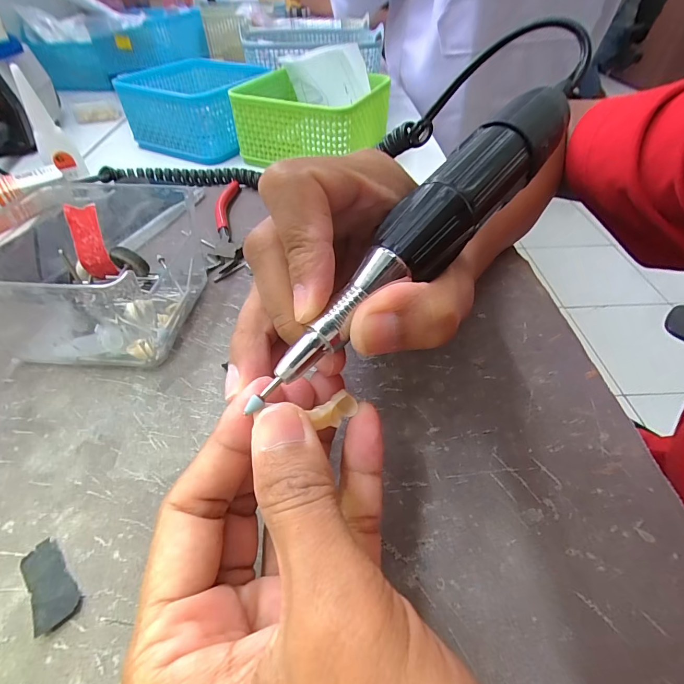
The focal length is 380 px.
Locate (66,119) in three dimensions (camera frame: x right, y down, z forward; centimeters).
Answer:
(-35.4, -28.6, 48.9)

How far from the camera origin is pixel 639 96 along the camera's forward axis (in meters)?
0.263

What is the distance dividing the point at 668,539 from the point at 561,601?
0.174ft

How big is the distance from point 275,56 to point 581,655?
542mm

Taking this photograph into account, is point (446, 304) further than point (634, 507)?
No

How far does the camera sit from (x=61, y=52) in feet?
1.886

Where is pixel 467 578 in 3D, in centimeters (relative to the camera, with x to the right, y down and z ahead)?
(4.6, 8.6, 13.9)

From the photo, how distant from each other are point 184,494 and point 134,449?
86 mm

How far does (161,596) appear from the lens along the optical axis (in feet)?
0.305

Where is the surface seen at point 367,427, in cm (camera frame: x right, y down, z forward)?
(0.9, 2.9, 12.8)

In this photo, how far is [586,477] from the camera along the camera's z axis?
16.4 cm

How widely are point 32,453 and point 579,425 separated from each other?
0.254m

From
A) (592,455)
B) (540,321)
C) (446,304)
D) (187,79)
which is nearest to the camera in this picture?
(446,304)

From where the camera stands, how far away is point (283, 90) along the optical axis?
432 mm

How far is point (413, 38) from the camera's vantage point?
55.9cm

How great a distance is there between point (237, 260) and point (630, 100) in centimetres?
29.8

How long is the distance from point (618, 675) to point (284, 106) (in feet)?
1.343

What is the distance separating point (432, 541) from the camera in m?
0.147

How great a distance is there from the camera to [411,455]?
0.566 ft

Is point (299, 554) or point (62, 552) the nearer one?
point (299, 554)

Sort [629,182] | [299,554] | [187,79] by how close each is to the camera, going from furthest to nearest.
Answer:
[187,79] → [629,182] → [299,554]

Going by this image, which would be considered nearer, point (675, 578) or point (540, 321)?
point (675, 578)

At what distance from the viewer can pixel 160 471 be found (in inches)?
6.59
